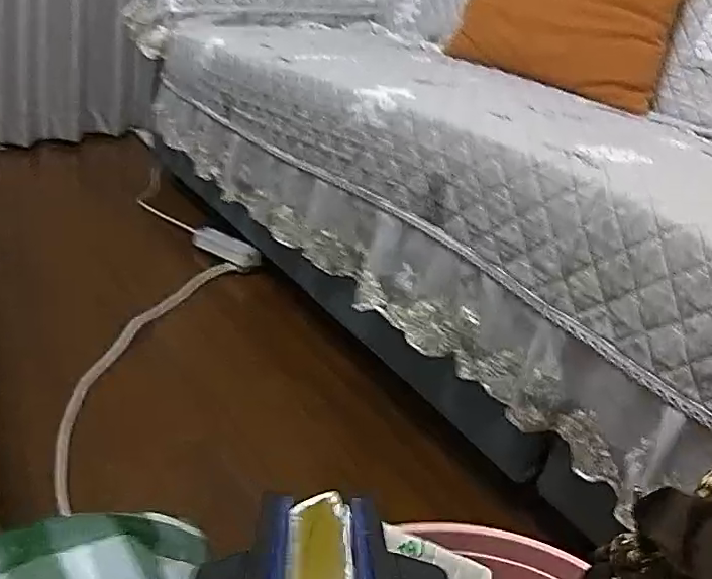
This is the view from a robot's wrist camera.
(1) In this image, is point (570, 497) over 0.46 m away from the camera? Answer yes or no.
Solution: yes
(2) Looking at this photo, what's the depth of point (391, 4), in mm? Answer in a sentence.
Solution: Point (391, 4) is at a depth of 1699 mm.
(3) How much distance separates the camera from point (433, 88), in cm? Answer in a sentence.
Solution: The distance from the camera to point (433, 88) is 87.1 cm.
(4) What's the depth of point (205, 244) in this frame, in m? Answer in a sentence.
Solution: Point (205, 244) appears at a camera distance of 1.243 m.
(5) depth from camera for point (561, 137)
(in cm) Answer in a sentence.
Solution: Looking through the camera, point (561, 137) is about 67.1 cm away.
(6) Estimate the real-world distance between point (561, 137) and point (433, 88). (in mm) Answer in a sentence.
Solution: Point (433, 88) lies at a distance from point (561, 137) of about 261 mm.
